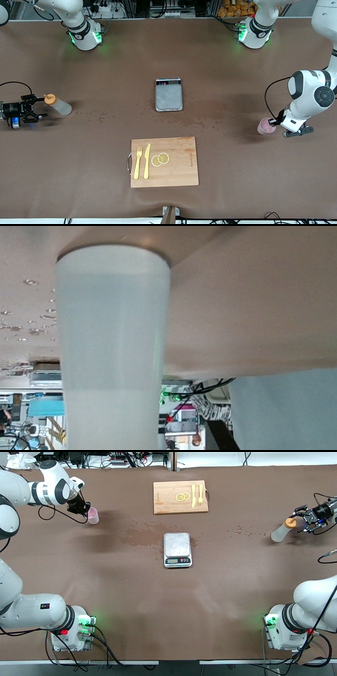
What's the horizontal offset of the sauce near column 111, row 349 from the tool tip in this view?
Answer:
right 0.4 cm
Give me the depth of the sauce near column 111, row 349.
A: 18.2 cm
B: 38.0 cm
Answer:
A: 18.2 cm
